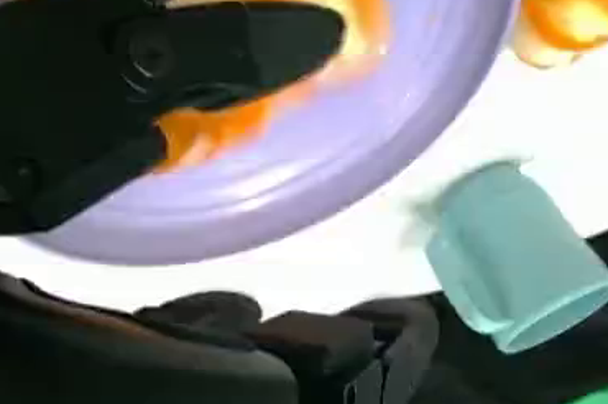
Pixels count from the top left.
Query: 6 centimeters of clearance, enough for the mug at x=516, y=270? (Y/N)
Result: N.
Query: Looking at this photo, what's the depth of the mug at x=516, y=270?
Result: 35.4 centimeters.
